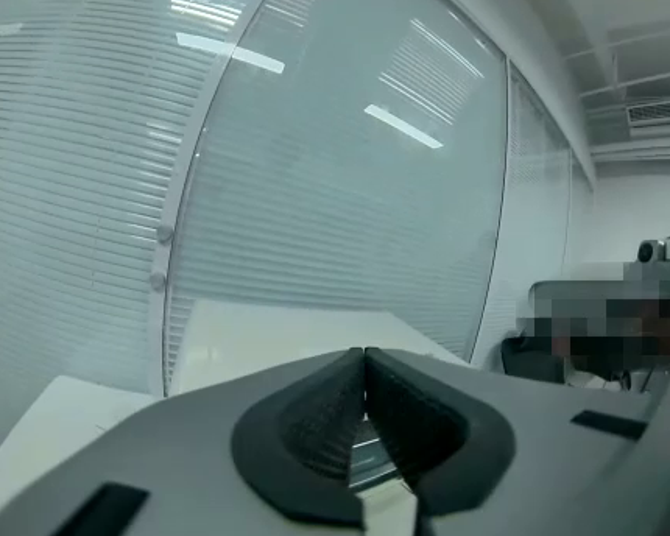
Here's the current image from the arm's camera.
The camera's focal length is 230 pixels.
Prompt: how far away is the surface at [401, 28] from the surface at [564, 250]
(in inches) Format: JSON
Response: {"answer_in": 70.1}

Prompt: how far away is the surface at [485, 153] from the surface at [148, 162]
(in inches) Format: JSON
Response: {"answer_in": 39.9}

Prompt: how far away is the surface at [452, 81] from the surface at [550, 203]
(in inches) Format: JSON
Response: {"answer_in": 40.6}

